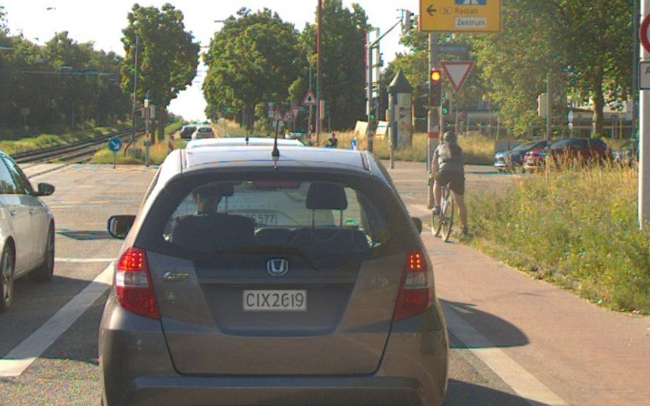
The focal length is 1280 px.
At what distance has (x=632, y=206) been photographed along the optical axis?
1773cm

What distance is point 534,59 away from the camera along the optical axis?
75542 mm

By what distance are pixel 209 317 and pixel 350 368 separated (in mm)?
670

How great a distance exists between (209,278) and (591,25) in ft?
241

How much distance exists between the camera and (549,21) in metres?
75.3

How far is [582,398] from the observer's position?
26.6 feet

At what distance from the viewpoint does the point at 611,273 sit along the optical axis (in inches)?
527

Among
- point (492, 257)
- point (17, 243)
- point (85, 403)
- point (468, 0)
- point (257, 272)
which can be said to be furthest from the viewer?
point (468, 0)

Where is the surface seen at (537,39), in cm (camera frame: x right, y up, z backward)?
(1301, 956, -7812)

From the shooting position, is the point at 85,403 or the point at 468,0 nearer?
the point at 85,403

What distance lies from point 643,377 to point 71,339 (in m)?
4.26

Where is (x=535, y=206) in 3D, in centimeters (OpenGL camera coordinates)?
(315, -5, -1927)

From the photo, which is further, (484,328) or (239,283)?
(484,328)

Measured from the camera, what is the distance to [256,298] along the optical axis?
5.82 metres

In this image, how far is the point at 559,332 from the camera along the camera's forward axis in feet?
36.0

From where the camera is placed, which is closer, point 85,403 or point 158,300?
point 158,300

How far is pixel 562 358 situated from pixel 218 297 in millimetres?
4576

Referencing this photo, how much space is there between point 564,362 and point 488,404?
1810 millimetres

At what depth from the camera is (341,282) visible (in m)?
5.80

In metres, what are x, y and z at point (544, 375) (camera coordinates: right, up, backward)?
(1.50, -1.13, -8.89)

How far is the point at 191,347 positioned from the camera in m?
5.69

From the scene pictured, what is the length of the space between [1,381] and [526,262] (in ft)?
31.9

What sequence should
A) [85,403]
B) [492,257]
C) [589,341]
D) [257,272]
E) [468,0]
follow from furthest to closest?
[468,0]
[492,257]
[589,341]
[85,403]
[257,272]
